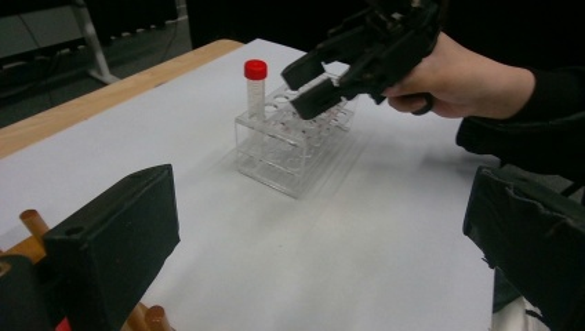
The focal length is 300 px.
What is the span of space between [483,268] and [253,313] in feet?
0.69

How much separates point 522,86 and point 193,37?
1507 millimetres

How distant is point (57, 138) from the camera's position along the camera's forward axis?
36.5 centimetres

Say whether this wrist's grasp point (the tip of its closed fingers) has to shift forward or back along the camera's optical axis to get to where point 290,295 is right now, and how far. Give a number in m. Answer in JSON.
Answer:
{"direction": "forward", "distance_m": 0.130}

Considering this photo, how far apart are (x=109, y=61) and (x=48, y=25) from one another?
48.6 cm

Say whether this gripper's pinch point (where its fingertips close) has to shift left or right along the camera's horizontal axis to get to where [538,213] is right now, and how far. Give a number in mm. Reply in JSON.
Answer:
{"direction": "right", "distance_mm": 45}

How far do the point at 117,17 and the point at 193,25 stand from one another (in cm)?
103.5

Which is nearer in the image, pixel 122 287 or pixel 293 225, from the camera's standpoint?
pixel 122 287

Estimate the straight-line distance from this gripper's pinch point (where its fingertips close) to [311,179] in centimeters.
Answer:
23.2

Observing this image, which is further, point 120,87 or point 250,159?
point 120,87

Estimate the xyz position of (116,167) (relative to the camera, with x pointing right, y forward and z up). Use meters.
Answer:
(-0.199, 0.336, -0.002)

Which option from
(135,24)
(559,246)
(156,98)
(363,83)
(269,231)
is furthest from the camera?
(135,24)

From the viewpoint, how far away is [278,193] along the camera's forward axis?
1.068 feet

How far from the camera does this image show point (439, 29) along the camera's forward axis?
23.6 cm

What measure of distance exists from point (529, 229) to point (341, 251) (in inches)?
8.62

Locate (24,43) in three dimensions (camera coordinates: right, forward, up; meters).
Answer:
(-1.234, 1.370, 0.564)

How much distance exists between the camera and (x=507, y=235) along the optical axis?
0.07 m

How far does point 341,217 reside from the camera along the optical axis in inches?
12.12

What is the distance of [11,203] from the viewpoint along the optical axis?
290 millimetres

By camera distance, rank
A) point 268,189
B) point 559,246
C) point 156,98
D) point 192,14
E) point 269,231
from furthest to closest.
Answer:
1. point 192,14
2. point 156,98
3. point 268,189
4. point 269,231
5. point 559,246

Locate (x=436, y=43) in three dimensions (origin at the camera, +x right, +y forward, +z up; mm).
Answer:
(122, 253, 104)

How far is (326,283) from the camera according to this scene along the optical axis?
25.3 cm

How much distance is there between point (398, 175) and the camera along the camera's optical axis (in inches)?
14.19

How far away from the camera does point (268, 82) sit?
1.680 ft

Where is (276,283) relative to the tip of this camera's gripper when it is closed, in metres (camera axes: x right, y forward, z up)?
(-0.023, 0.137, -0.091)

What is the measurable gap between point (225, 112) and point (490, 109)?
1.071 feet

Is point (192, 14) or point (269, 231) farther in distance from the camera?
point (192, 14)
